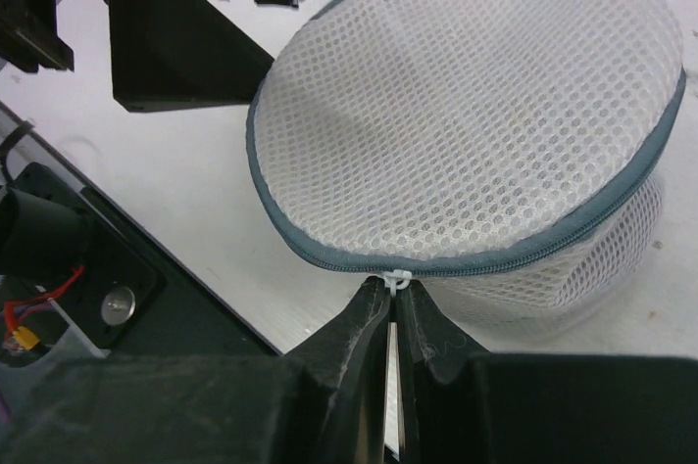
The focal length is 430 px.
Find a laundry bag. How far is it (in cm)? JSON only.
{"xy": [460, 119], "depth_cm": 15.1}
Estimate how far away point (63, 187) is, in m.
0.372
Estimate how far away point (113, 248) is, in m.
0.341
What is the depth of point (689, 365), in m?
0.034
